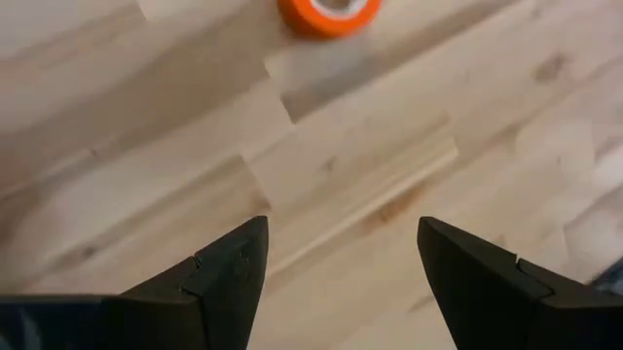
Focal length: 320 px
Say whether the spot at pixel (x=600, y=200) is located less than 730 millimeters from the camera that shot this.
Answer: yes
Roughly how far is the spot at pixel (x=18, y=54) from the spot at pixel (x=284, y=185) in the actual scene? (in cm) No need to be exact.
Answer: 16 centimeters
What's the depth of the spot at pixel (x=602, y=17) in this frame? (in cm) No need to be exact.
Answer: 28 centimeters
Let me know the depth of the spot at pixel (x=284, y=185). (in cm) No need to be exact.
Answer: 22 centimeters
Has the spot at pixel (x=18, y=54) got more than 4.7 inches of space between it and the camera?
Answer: yes
